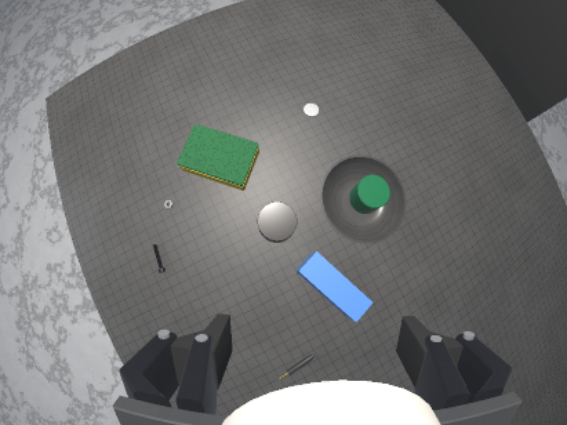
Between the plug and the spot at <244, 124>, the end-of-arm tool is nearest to the plug.
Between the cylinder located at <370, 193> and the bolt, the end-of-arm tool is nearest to the cylinder.
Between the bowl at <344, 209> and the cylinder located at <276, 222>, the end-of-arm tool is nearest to the cylinder.
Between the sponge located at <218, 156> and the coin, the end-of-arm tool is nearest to the sponge.
